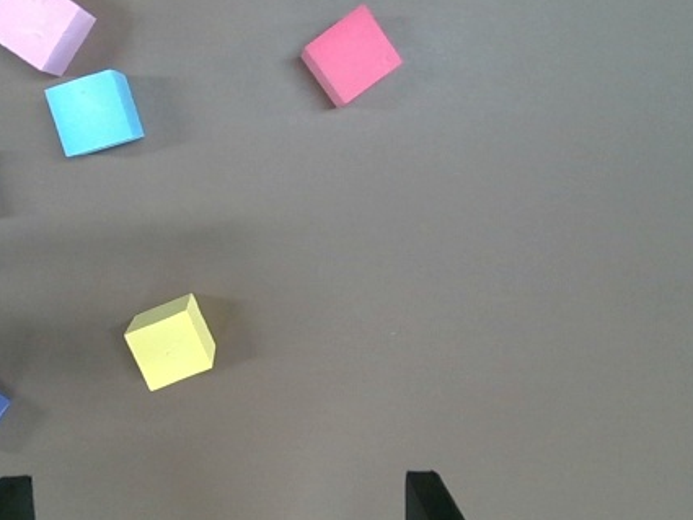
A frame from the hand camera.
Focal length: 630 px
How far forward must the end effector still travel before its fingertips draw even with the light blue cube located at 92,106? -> 0.390 metres
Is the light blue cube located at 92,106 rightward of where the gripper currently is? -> nope
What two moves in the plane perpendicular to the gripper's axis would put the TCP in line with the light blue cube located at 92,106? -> 0.129 metres left, then 0.142 metres up
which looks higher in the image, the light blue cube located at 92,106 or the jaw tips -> the light blue cube located at 92,106
